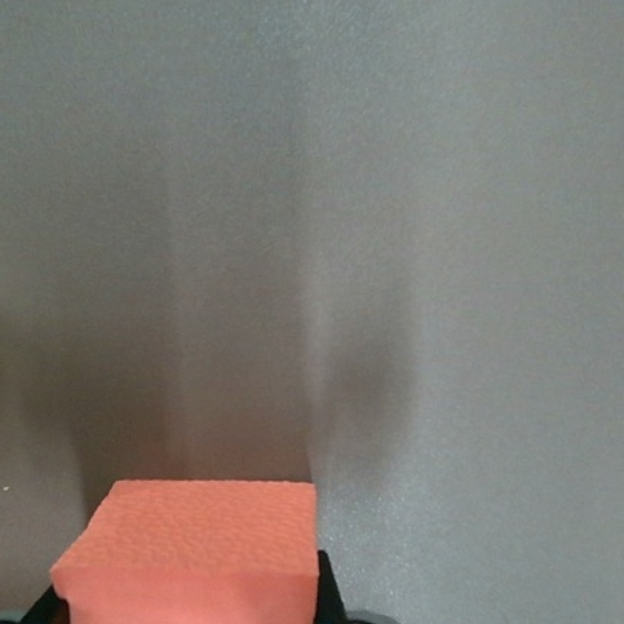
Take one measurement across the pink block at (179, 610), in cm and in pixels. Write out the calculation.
Physical span ≈ 5.2 cm
Edge pixels: (71, 610), (313, 610)
Apparent span = 313 - 71 = 242 px
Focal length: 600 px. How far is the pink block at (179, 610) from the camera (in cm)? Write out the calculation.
Depth = focal length * physical span / apparent span = 600 * 5.2 / 242 = 12.9 cm
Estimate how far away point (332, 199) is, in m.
0.160
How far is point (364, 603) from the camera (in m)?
0.183
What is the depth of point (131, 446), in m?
0.177
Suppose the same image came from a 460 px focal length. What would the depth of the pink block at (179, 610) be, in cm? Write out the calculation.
Depth = focal length * physical span / apparent span = 460 * 5.2 / 242 = 9.9 cm
